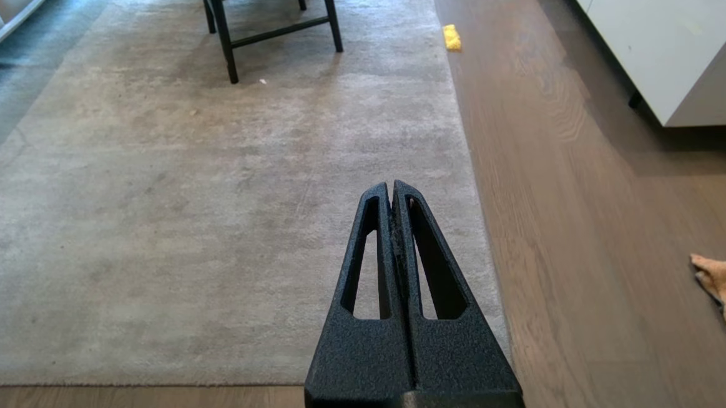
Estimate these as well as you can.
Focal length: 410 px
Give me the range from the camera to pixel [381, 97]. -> Somewhere near 1.32 meters.
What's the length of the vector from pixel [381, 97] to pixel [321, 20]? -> Close to 0.35 meters.
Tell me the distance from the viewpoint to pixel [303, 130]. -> About 1.23 meters from the camera.
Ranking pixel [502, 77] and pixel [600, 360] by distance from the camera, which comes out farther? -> Pixel [502, 77] sits farther back.
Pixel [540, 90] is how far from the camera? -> Approximately 1.33 meters.
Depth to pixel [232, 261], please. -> 0.95 meters or so.
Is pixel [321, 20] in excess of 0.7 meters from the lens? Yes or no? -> yes
